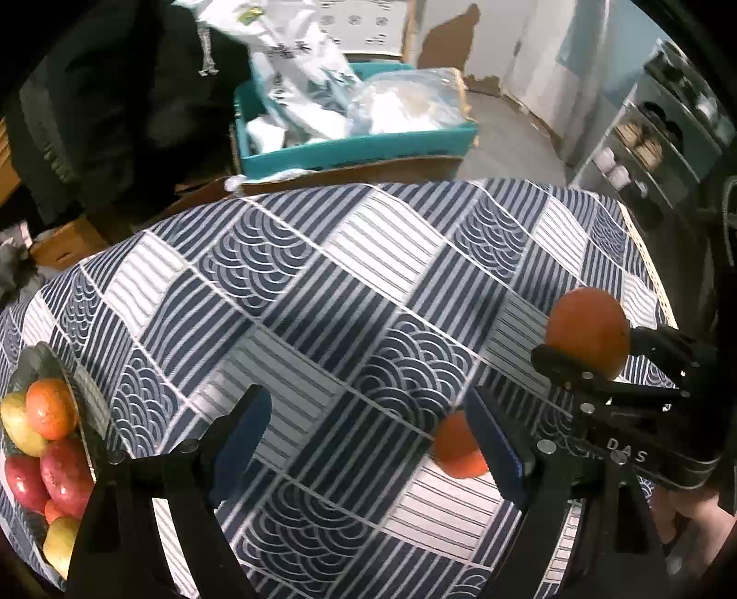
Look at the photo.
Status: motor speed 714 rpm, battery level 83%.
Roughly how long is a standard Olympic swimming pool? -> An Olympic swimming pool is 50 metres long.
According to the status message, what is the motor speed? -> The motor speed is 714 rpm.
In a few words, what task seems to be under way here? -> Picking up orange fruit
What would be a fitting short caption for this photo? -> Grippers and fruit on a patterned tablecloth
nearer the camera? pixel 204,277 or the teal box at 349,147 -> pixel 204,277
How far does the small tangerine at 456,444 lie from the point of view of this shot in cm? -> about 14.7 centimetres
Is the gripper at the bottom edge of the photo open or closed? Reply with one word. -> Open
